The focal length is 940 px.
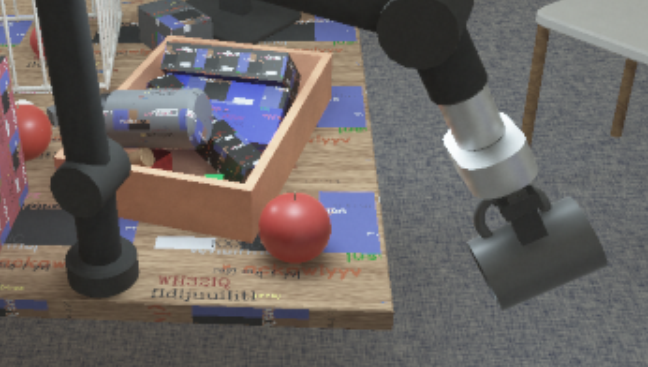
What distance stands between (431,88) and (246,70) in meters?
0.540

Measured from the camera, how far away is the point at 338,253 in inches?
43.91

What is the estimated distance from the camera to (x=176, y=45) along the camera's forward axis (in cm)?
131.7

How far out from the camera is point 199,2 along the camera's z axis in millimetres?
1722

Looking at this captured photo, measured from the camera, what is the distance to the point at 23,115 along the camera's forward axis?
4.021 feet

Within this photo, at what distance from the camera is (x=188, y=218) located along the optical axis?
113.1 centimetres

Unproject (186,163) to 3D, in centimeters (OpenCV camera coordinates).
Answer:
(-18.5, -2.6, 126.5)

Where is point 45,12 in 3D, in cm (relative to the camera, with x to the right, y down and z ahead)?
(-26.2, -16.3, 86.0)

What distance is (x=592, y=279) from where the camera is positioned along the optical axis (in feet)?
7.117

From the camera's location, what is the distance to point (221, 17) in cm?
166.4

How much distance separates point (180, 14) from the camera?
1534 millimetres
